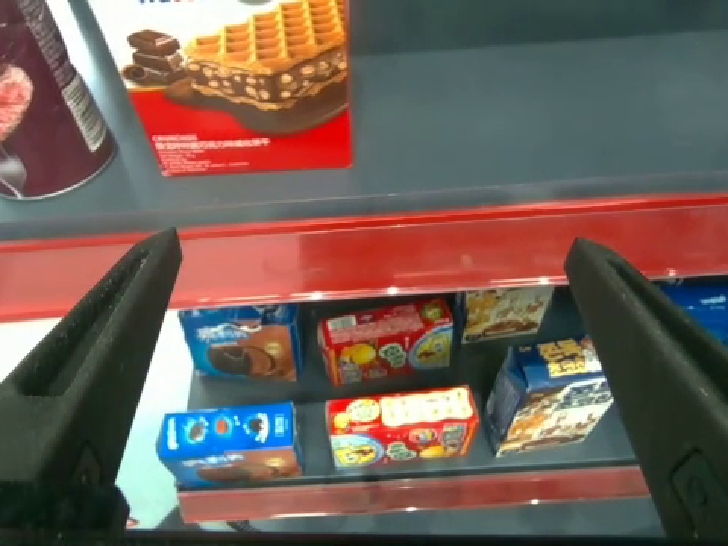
depth order the maroon can @ x=8, y=91 vs the point at x=589, y=431 - farther: The point at x=589, y=431.
camera range to the waffle box @ x=252, y=76: 20.0 cm.
d(the point at x=146, y=164, the maroon can @ x=8, y=91): 6.5 cm.
depth margin the point at x=357, y=345 over the point at x=342, y=243: 31.5 cm.
range to the point at x=586, y=225: 23.4 cm.
estimated depth of the point at x=199, y=94: 20.5 cm.
Euclidean the waffle box @ x=252, y=76–the point at x=586, y=225: 16.2 cm.
the point at x=508, y=243 distance to camera: 23.5 cm.
